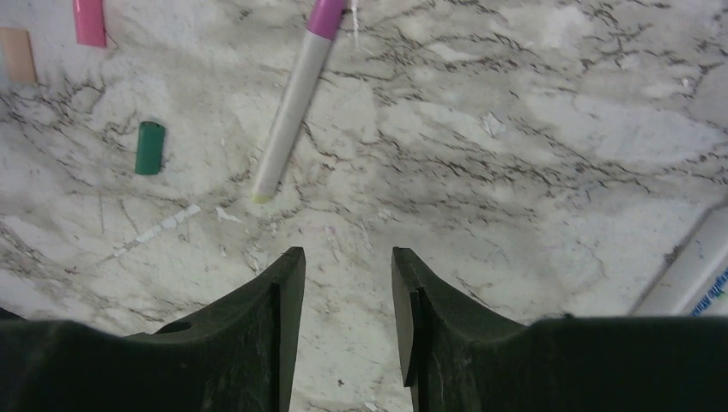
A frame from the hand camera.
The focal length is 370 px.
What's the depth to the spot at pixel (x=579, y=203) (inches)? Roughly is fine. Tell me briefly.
7 inches, roughly.
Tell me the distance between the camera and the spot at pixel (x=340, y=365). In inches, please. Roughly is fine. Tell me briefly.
Somewhere near 9 inches.
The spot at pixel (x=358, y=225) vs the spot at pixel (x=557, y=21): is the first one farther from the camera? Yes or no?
Yes
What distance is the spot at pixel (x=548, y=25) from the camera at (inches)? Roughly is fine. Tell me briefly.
Depth: 6 inches.
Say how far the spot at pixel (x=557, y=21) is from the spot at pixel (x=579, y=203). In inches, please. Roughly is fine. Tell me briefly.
About 3 inches, straight-line.
